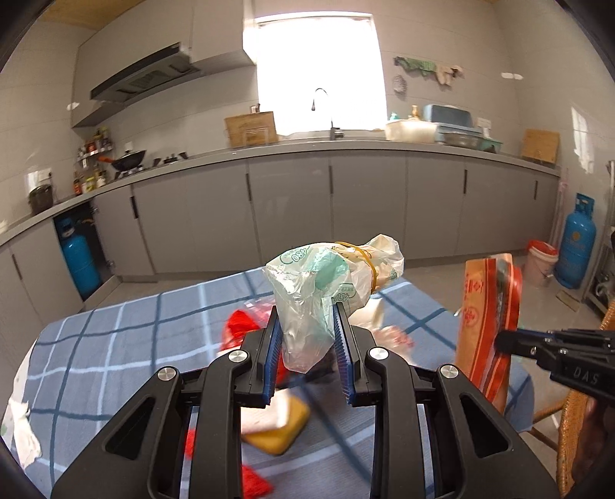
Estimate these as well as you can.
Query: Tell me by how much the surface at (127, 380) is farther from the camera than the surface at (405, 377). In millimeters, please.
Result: Just about 186 mm.
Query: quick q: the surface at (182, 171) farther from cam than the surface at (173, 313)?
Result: Yes
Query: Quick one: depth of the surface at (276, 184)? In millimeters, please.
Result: 1187 mm.
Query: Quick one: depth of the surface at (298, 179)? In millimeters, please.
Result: It's about 1175 mm away.
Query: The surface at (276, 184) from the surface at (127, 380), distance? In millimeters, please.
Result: It's about 1095 mm.
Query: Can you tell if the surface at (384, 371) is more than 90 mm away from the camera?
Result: No
